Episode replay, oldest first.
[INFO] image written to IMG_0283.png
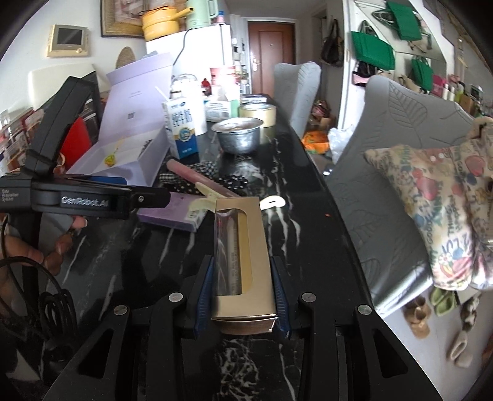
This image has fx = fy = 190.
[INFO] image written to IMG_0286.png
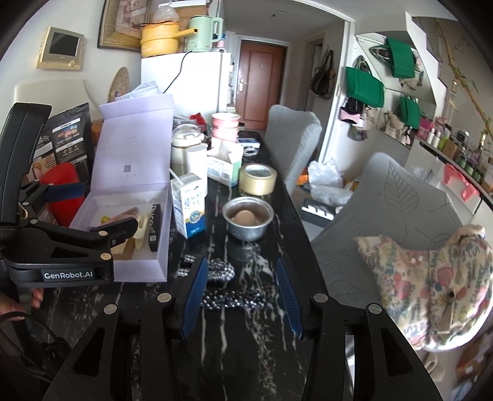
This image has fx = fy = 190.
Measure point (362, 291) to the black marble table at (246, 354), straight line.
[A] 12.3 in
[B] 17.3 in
[A]

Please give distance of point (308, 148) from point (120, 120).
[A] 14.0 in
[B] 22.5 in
[B]

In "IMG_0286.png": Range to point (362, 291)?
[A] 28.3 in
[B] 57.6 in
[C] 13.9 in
[C]

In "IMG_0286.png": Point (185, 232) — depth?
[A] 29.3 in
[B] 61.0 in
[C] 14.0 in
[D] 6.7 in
[C]

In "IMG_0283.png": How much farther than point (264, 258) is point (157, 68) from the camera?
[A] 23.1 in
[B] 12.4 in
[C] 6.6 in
[B]

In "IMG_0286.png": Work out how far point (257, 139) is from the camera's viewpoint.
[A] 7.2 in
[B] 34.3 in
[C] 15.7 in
[B]

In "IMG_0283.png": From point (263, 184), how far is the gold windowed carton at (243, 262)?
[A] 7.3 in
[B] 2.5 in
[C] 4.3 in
[A]

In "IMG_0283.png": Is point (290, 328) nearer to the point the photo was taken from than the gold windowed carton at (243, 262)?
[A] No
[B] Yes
[B]

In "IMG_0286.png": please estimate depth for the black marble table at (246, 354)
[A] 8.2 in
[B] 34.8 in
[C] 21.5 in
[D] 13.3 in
[A]

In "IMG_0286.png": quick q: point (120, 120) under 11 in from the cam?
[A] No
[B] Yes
[A]

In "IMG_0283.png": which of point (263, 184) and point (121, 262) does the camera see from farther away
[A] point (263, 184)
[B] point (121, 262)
[A]

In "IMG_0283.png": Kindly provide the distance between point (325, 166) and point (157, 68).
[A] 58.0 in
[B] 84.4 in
[A]

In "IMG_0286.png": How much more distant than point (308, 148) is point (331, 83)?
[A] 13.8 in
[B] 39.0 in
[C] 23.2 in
[B]

